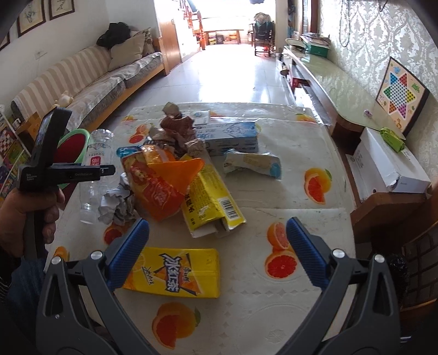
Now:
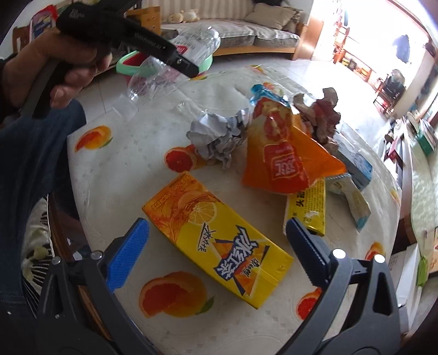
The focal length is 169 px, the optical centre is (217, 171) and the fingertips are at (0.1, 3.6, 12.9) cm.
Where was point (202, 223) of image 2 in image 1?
[141, 267]
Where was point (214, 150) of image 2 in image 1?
[123, 216]
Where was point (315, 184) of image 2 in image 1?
[193, 188]
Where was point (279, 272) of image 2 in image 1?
[209, 264]
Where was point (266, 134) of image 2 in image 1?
[137, 184]
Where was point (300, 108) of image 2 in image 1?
[156, 138]
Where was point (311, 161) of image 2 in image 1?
[174, 177]
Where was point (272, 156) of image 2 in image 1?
[150, 195]
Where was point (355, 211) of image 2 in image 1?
[260, 169]
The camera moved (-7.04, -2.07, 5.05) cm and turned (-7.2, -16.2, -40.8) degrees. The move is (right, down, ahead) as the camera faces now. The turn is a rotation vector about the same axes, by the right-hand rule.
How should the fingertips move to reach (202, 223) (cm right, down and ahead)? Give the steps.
Same point in image 1: (141, 267)
Lens distortion: too large to triangulate
Depth ~ 13.1 cm
Right of the camera ~ -1.2 cm
Down from the camera ~ 4.2 cm
Offset = (right, down, depth) - fingertips = (-1.2, 4.2, 13.1) - (0.1, 3.6, 12.9) = (-1.3, 0.6, 0.2) cm
Between the fingers? yes
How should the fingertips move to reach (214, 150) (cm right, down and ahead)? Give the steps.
Same point in image 1: (123, 216)
Lens distortion: too large to triangulate
Depth ~ 18.3 cm
Right of the camera = (x - centre x) * depth / focal length = (214 - 217) * 18.3 / 169 = -0.3 cm
Down from the camera = (y - centre y) * depth / focal length = (150 - 171) * 18.3 / 169 = -2.3 cm
Offset = (right, down, depth) - fingertips = (-0.3, -2.3, 18.3) - (0.1, 3.6, 12.9) = (-0.4, -5.9, 5.4) cm
Between the fingers? no
